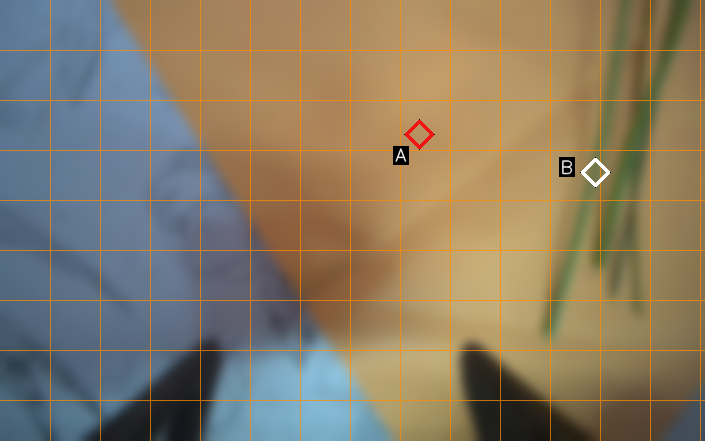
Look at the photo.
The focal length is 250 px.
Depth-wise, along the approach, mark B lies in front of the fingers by 0.11 metres.
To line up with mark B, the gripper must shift right.
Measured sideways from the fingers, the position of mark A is 0.05 metres to the right.
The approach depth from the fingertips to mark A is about 0.09 metres.
